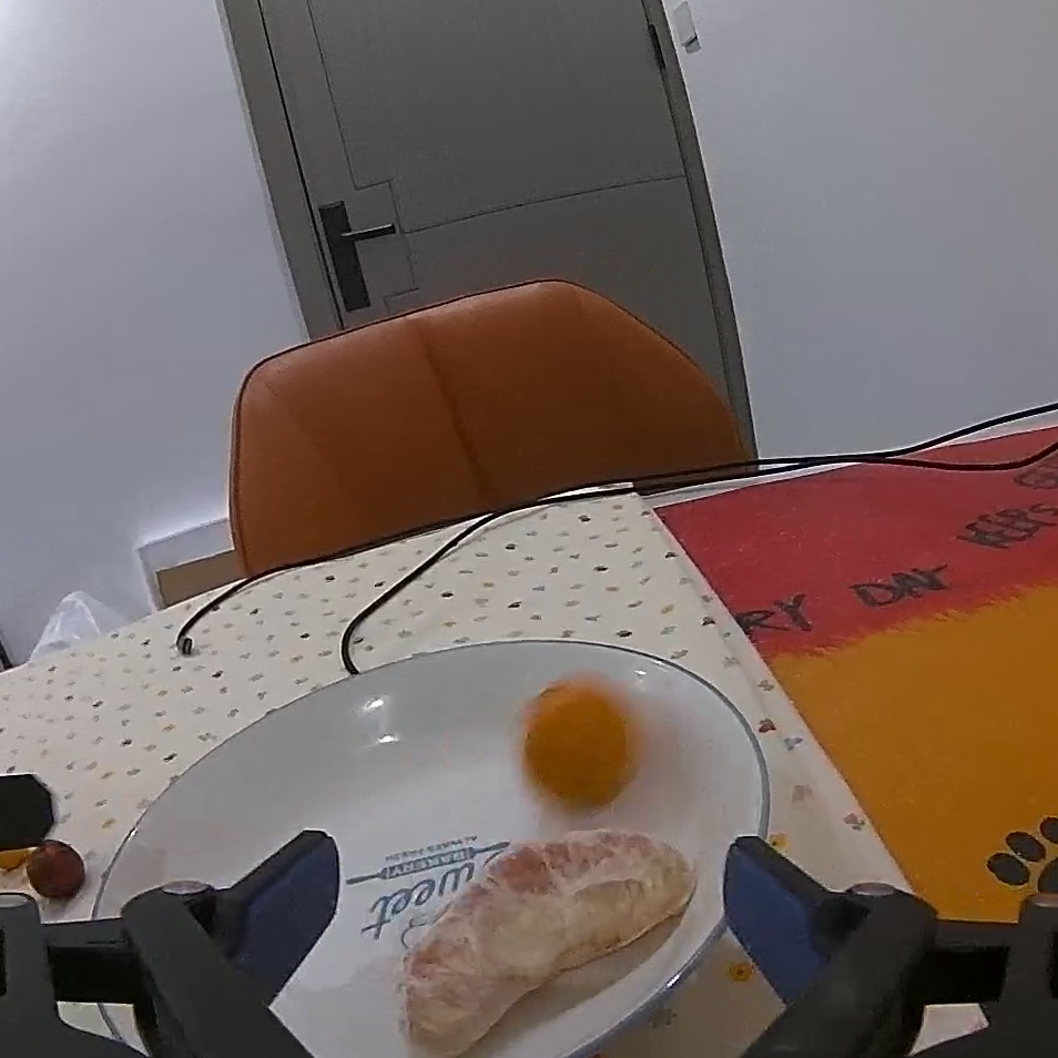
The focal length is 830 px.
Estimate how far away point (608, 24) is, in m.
1.38
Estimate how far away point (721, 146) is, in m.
1.40
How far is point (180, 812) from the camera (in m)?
0.27
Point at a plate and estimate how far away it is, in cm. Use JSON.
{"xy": [238, 805], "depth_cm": 28.8}
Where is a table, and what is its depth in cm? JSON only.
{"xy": [527, 572], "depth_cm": 48.8}
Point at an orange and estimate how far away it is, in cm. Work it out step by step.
Location: (579, 744)
Edge pixels: (519, 745), (642, 745)
Span in the image = 642 - 519 = 123 px
Physical span: about 3.9 cm
Distance from the camera = focal length * physical span / span in the image = 830 * 3.9 / 123 = 26.3 cm
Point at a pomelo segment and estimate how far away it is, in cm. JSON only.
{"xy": [549, 922], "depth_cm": 21.0}
